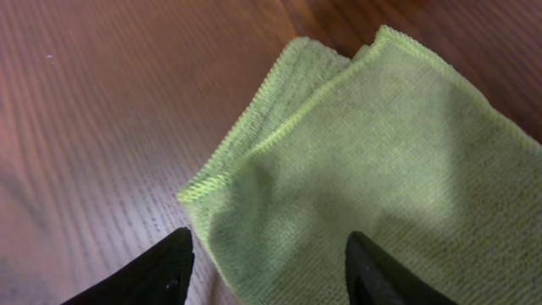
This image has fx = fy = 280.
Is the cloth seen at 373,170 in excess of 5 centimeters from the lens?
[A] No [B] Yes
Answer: B
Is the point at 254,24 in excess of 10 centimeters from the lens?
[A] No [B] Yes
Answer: B
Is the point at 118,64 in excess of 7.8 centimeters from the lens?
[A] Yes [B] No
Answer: A
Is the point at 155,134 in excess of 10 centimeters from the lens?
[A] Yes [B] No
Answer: A
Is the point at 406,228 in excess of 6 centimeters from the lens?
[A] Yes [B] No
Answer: A
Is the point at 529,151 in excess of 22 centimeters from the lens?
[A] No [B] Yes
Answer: A
